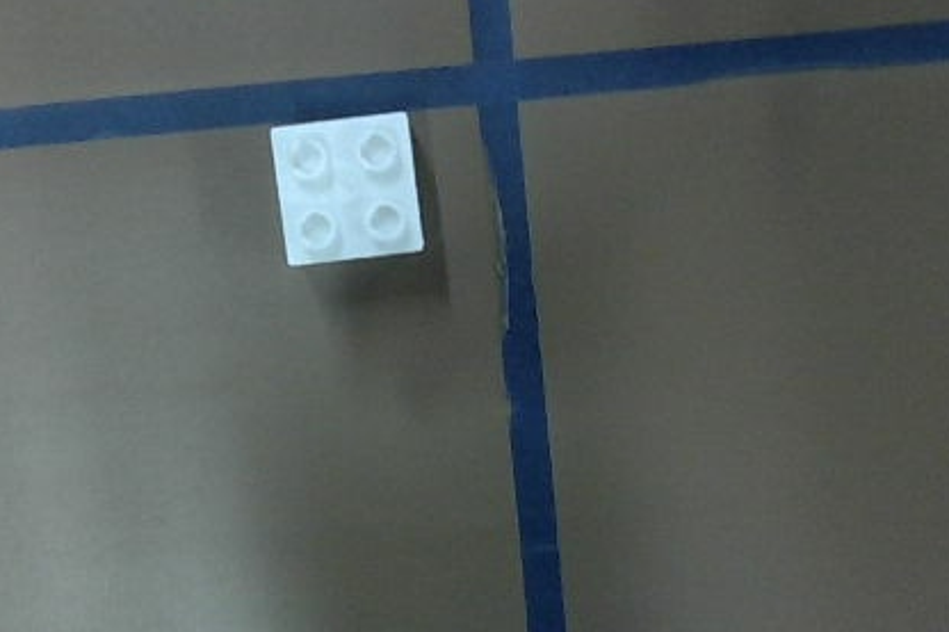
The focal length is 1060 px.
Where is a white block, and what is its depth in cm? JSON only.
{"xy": [347, 172], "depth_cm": 24.4}
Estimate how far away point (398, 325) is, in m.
0.270
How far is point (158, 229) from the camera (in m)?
0.267
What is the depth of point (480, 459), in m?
0.274
